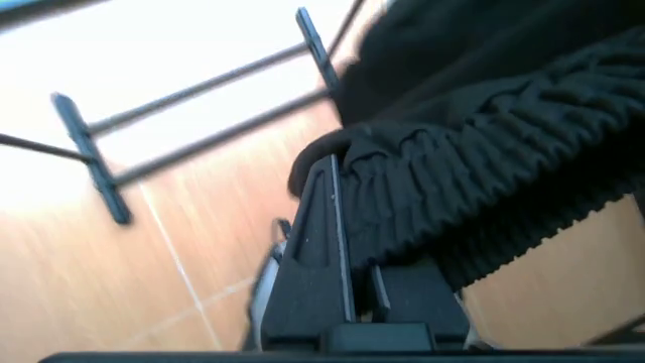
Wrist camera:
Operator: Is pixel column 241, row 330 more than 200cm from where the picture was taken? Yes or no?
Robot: No.
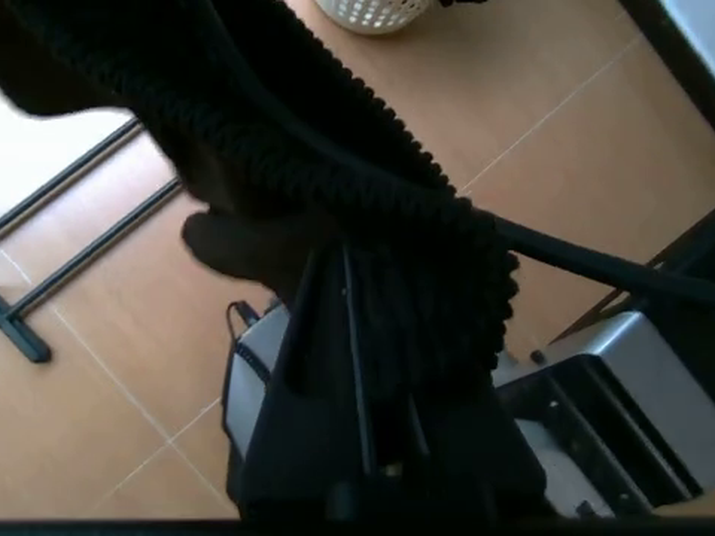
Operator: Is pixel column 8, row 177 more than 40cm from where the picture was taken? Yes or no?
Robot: Yes.
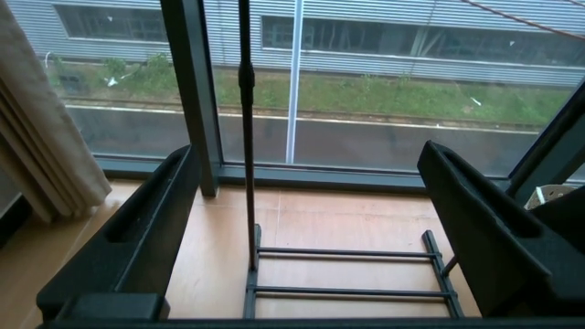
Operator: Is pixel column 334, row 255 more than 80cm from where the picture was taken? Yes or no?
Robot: Yes.
